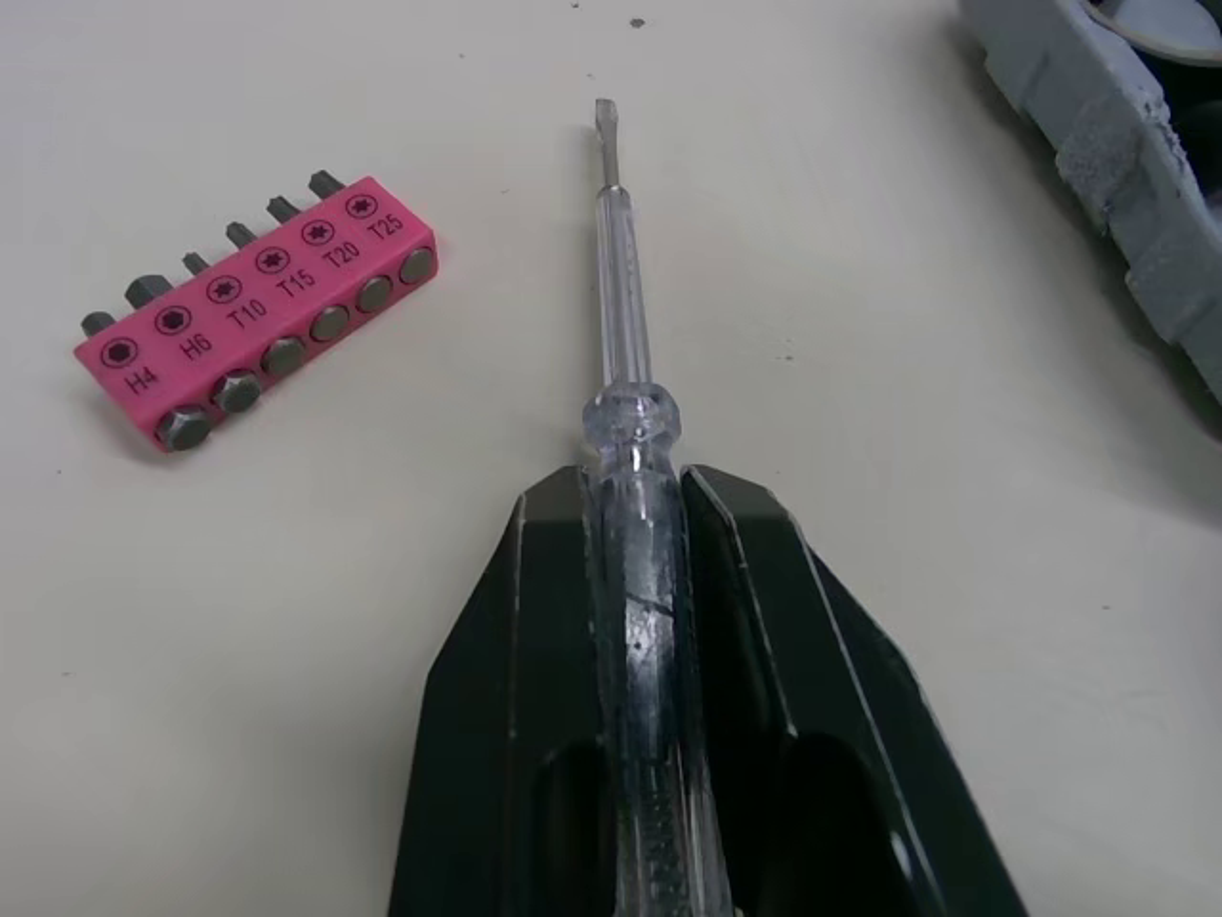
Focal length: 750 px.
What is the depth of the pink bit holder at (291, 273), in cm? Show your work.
Physical size ≈ 5.5 cm
Edge pixels: (113, 400), (397, 199)
Size in the image = sqrt((397 - 113)^2 + (400 - 199)^2) = 348 px
Distance = focal length * physical size / size in the image = 750 * 5.5 / 348 = 11.9 cm
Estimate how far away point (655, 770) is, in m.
0.073
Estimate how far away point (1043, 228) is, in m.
0.138
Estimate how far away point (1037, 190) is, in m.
0.143
